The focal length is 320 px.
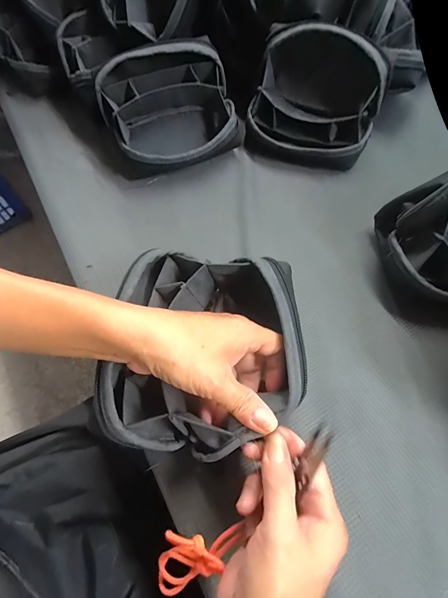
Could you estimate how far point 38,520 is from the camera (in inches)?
13.65

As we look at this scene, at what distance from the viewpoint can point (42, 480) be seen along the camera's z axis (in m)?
0.364

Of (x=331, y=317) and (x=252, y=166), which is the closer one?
(x=331, y=317)

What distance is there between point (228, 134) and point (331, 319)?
0.274m

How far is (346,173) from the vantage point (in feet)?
1.462

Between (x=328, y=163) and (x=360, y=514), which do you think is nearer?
(x=360, y=514)

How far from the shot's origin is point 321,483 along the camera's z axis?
0.198 meters

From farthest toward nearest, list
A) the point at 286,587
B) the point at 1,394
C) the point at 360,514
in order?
1. the point at 1,394
2. the point at 360,514
3. the point at 286,587

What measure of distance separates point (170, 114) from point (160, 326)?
373mm

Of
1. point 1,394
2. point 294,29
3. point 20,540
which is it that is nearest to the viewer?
point 20,540

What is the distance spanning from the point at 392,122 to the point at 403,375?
395 millimetres

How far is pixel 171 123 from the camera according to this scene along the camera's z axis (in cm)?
45.6

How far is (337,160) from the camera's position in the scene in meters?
0.444

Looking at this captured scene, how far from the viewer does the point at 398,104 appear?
51.0 centimetres

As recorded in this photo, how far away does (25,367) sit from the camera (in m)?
1.164

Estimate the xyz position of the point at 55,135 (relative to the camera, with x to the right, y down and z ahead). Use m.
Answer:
(-0.265, -0.257, 0.505)

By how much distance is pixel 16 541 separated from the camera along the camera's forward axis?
32.6 cm

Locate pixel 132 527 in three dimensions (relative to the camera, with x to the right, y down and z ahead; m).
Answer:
(-0.103, 0.255, 0.358)

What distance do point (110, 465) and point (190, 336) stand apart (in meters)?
0.278

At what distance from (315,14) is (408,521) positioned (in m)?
0.523

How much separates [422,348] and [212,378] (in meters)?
0.261

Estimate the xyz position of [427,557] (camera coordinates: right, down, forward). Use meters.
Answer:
(0.153, 0.195, 0.242)
